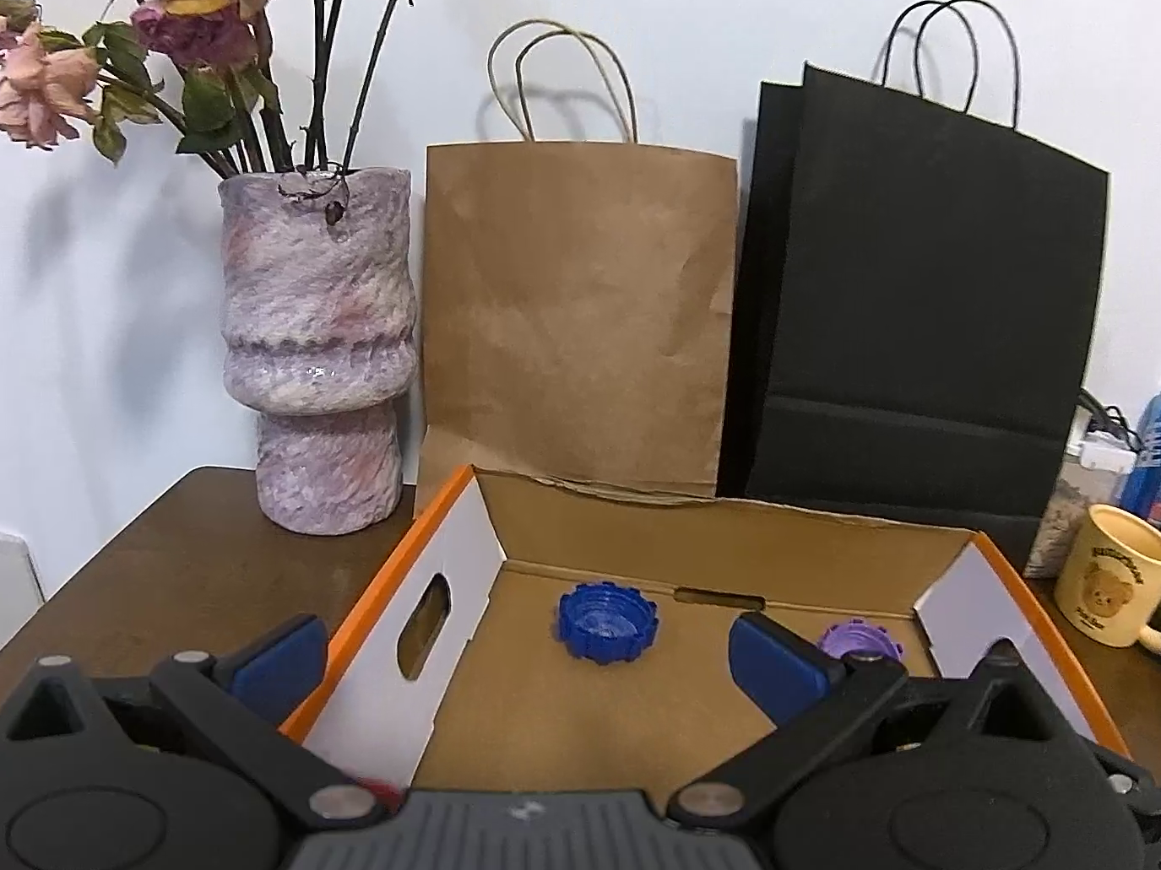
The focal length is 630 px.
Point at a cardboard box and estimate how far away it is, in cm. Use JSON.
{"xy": [497, 709], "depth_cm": 29.0}
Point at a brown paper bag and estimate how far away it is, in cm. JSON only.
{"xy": [577, 267], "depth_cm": 38.4}
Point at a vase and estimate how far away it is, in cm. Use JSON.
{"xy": [319, 294], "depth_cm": 34.2}
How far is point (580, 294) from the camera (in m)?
0.388
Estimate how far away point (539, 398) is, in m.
0.413
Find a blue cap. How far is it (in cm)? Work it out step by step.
Location: (605, 624)
Edges: (558, 621), (658, 625)
Apparent span = sqrt((658 - 558)^2 + (625 - 621)^2) = 100 px
Physical span: about 5.3 cm
Distance from the camera = focal length * physical span / apparent span = 630 * 5.3 / 100 = 33.4 cm
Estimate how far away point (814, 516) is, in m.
0.345
